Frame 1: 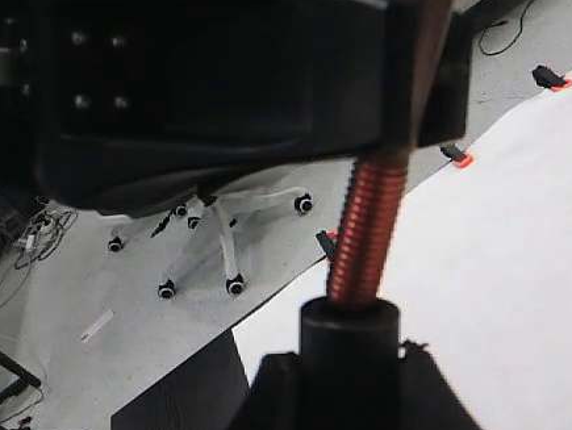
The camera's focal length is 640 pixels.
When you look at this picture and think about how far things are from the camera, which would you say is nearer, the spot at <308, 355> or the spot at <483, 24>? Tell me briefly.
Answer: The spot at <308, 355>.
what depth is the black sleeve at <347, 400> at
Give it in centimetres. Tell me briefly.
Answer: About 10.4 cm.
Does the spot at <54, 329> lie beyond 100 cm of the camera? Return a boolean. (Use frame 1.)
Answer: true
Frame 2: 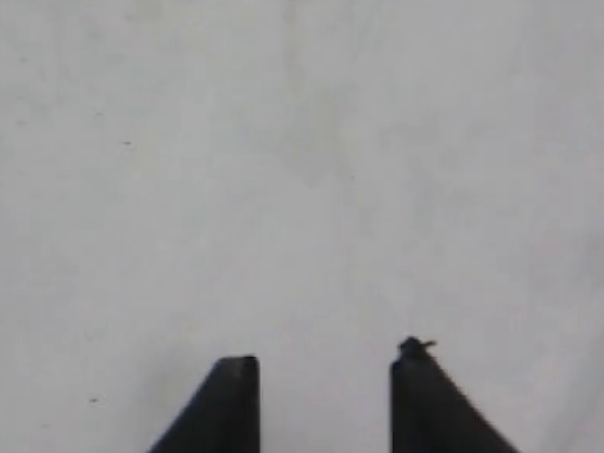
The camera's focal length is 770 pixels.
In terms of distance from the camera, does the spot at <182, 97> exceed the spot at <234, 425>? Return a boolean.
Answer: true
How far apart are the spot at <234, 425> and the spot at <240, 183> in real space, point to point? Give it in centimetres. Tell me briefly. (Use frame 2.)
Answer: About 22.7 cm.
